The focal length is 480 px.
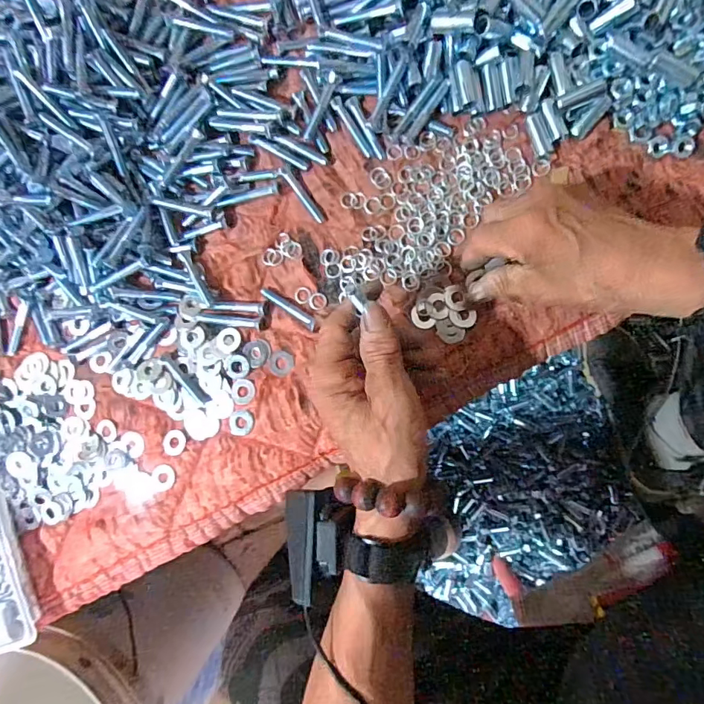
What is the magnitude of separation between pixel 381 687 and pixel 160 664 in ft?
1.490

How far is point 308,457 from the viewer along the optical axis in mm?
404

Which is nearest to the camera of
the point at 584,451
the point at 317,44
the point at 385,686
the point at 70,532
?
the point at 385,686

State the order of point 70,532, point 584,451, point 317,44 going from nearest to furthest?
point 317,44
point 70,532
point 584,451

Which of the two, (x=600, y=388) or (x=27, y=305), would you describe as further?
(x=600, y=388)

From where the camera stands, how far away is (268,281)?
1.347 ft

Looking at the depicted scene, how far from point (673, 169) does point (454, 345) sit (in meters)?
0.216

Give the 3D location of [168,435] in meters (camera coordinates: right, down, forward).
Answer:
(-0.161, 0.073, 0.420)

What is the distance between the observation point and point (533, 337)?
38.8cm

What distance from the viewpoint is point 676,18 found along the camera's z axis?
35.7cm

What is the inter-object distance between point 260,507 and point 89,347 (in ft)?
0.685

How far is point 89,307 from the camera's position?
42.4 cm

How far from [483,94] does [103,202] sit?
0.326 metres

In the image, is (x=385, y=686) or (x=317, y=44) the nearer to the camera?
(x=385, y=686)

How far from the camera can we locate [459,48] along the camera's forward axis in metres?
0.372

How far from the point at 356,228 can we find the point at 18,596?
1.400 feet

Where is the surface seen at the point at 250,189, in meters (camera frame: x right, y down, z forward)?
(-0.087, -0.139, 0.411)

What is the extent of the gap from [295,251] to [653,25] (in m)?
0.313

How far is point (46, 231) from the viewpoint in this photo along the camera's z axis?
0.397 meters

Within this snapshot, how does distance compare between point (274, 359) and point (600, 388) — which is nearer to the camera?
point (274, 359)

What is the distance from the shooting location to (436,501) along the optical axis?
0.778 metres

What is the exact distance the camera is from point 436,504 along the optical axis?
778 millimetres

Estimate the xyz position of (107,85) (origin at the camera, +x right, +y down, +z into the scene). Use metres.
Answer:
(-0.199, -0.217, 0.390)
